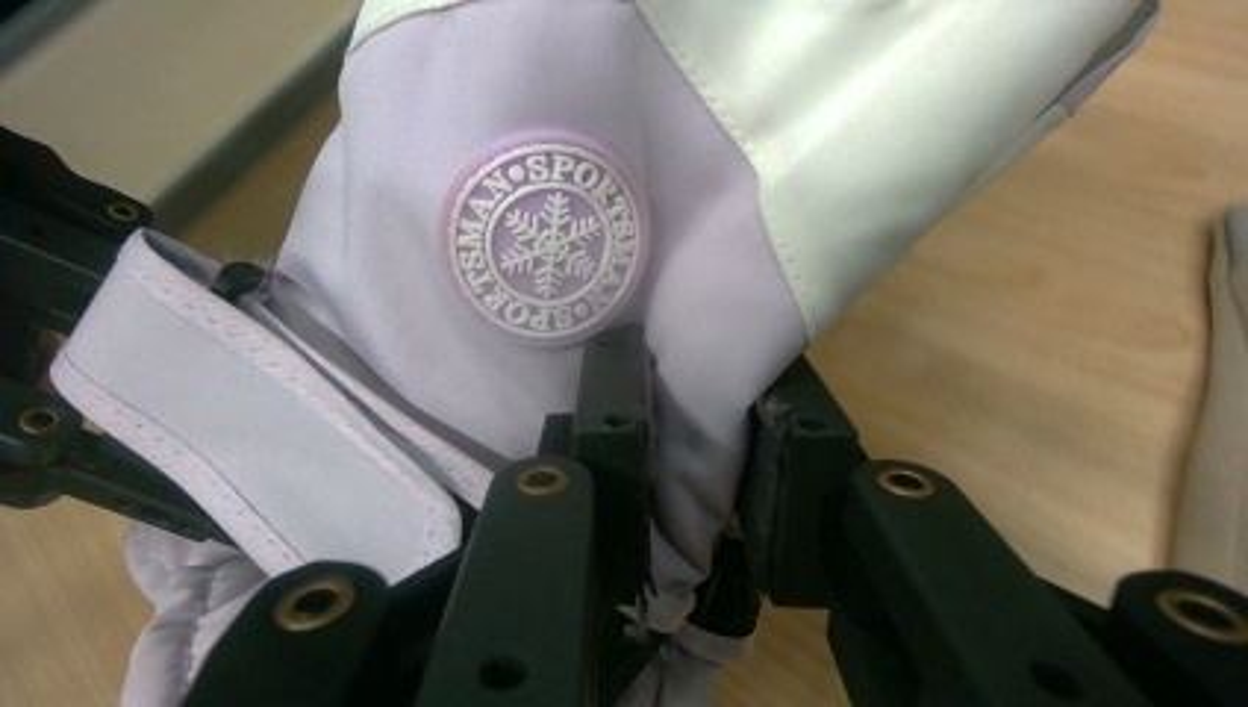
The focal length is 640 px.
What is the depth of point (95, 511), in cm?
25.5
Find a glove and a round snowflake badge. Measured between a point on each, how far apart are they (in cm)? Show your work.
Glove: at (663, 166), depth: about 8.9 cm
Round snowflake badge: at (543, 228), depth: about 8.6 cm
Gap in the image plane: about 1.9 cm
Depth gap = 8.9 - 8.6 = 0.3 cm
Straight-line distance = sqrt(gap in the image plane^2 + depth gap^2) = sqrt(1.9^2 + 0.3^2) = 1.9 cm
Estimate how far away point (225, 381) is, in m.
0.083
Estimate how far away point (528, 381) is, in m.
0.092
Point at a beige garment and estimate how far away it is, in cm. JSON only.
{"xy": [1211, 528], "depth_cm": 16.4}
